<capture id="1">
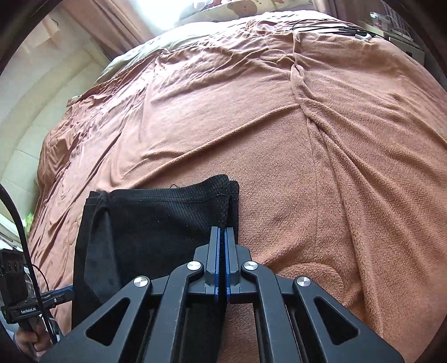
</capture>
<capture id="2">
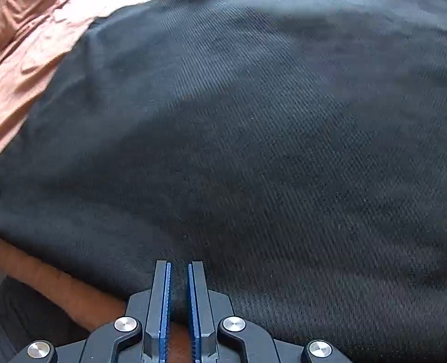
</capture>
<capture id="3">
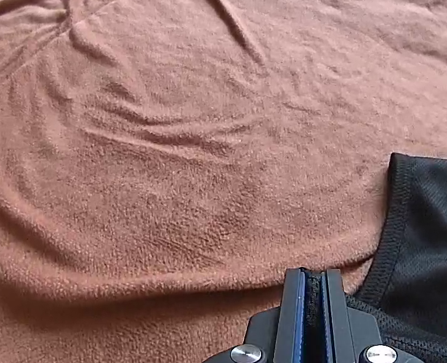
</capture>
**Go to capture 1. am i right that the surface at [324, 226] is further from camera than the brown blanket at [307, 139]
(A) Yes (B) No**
(B) No

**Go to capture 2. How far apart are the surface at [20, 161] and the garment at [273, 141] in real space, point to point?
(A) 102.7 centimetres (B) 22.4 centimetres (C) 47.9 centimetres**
(B) 22.4 centimetres

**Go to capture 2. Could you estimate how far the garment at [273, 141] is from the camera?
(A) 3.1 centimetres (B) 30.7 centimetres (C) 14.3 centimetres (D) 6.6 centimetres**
(C) 14.3 centimetres

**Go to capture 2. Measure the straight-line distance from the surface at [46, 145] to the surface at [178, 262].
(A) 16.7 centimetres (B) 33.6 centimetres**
(A) 16.7 centimetres

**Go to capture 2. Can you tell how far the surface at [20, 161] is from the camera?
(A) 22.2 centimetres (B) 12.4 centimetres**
(A) 22.2 centimetres

